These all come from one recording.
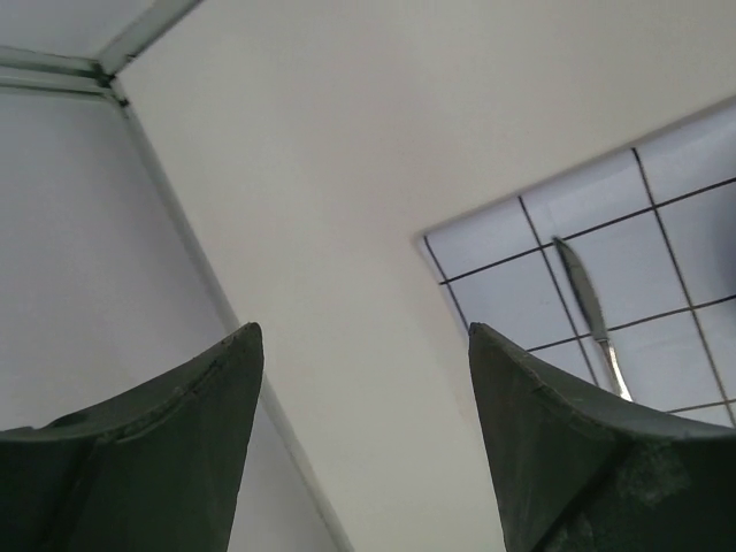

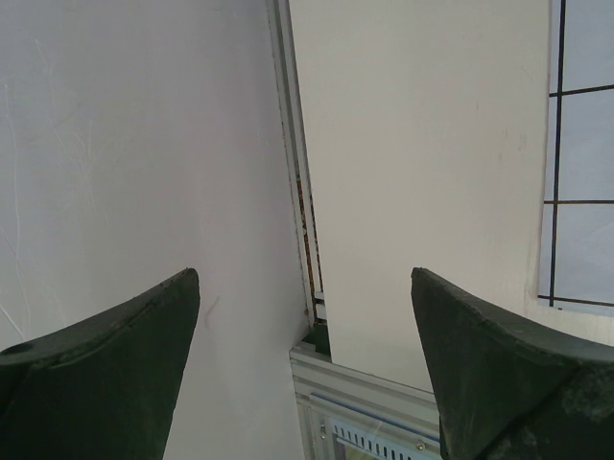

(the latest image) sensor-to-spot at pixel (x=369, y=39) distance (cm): 34.6
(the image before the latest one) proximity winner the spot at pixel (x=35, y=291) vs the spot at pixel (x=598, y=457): spot at pixel (x=598, y=457)
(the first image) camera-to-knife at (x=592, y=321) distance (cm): 36.1
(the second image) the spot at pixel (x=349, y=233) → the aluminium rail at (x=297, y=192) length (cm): 10.8
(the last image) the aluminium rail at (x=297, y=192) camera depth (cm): 49.2
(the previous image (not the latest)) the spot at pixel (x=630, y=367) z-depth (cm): 36.1
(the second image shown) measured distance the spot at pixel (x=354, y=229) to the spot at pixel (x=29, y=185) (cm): 29.4
